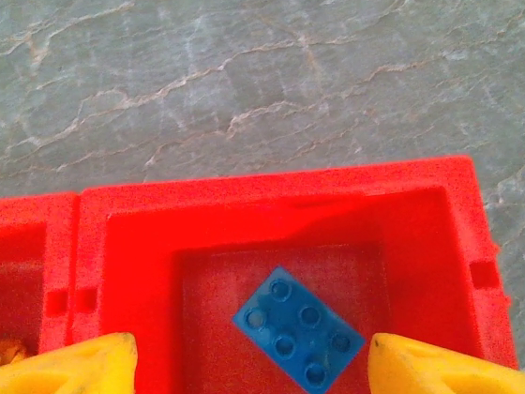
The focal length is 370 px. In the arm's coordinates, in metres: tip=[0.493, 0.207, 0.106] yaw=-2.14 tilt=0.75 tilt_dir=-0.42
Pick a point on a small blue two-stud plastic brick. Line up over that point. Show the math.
Small blue two-stud plastic brick: pixel (311, 343)
Where the gripper would land: (271, 340)
Error right in the image ≈ 0.015 m
Error up in the image ≈ -0.002 m
Image right, in the arm's axes = (cos(yaw), sin(yaw)) = (cos(-2.14), sin(-2.14)) = (-0.539, -0.842)
Image up, in the arm's axes = (-sin(yaw), cos(yaw)) = (0.842, -0.539)
Move = error right × image right + error up × image up = 0.015 × (-0.539, -0.842) + (-0.002) × (0.842, -0.539) = (-0.010, -0.012) m
Target = tip + move = (0.493, 0.207) + (-0.010, -0.012) = (0.483, 0.195) m
Length of the move = √((-0.010)² + (-0.012)²) = 0.016 m
Lined up before the move (within 0.02 m)? 0.016 < 0.02, so yes
